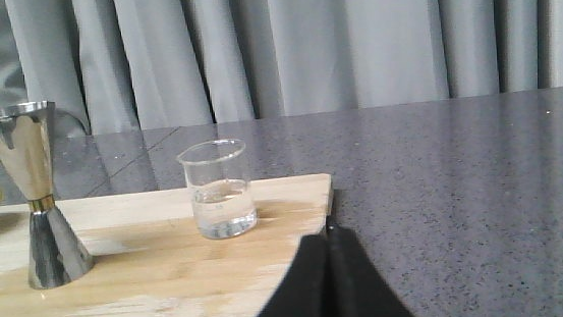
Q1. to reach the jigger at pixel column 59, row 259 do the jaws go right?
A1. No

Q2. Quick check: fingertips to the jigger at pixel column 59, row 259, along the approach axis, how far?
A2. Roughly 18.0 centimetres

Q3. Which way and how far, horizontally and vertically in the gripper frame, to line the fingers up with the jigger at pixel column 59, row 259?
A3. 17.3 centimetres to the left, 12.1 centimetres down

